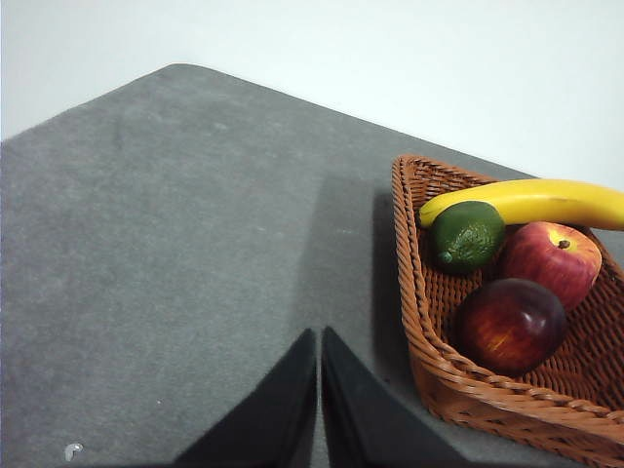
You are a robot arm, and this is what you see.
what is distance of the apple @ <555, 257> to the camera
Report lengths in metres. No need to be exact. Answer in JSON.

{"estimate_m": 0.32}

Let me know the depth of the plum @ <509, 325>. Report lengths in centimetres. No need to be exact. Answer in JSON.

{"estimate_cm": 26}

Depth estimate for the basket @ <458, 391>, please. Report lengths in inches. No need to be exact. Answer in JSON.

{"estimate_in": 8}

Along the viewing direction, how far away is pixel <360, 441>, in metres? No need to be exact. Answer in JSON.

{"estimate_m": 0.07}

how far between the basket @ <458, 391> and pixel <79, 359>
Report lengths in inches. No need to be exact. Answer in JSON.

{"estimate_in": 7}

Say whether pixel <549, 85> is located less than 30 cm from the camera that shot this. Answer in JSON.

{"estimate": false}

